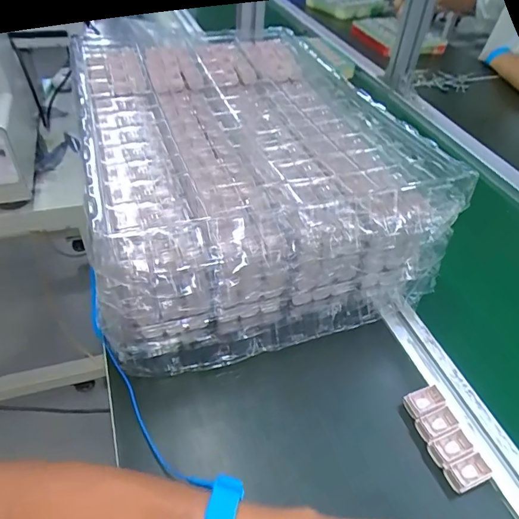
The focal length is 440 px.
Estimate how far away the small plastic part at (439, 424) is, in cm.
39.5
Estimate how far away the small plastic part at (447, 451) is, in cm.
38.0
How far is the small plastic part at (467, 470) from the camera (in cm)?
36.6
